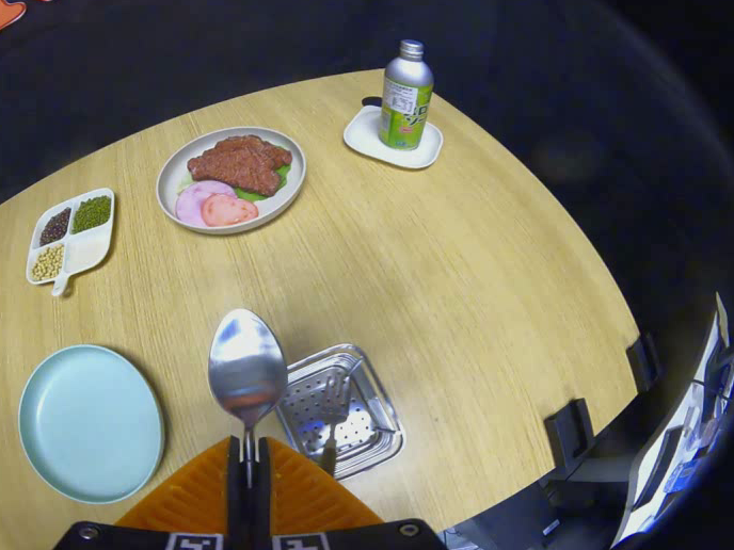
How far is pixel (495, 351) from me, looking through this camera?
I'd estimate 35.4 cm.
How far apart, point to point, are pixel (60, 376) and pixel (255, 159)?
39.6 cm
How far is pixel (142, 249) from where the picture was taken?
Close to 37.2 cm.
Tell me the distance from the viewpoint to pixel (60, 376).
The depth is 26.5 cm.
